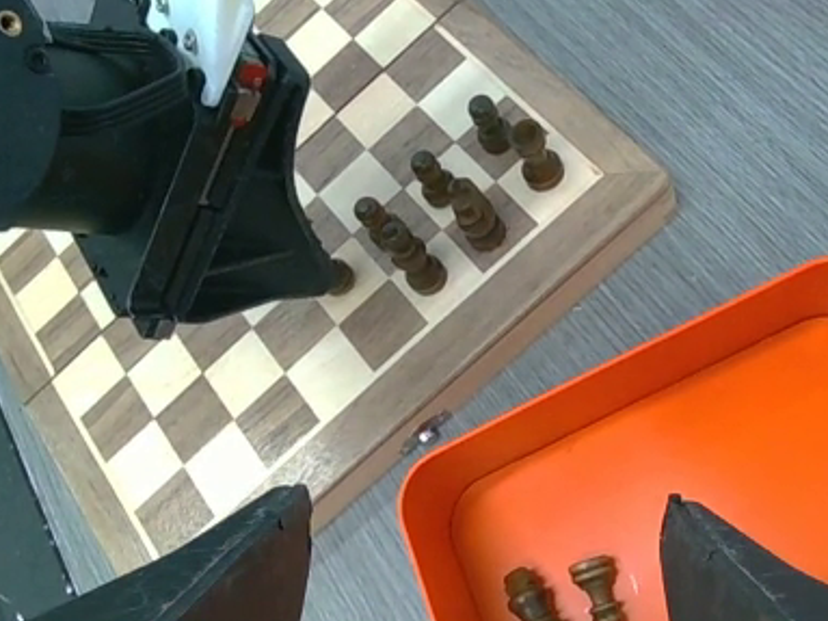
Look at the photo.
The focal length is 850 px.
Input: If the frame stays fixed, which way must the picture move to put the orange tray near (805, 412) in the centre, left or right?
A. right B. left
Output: B
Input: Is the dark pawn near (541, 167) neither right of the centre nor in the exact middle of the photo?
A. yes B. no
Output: B
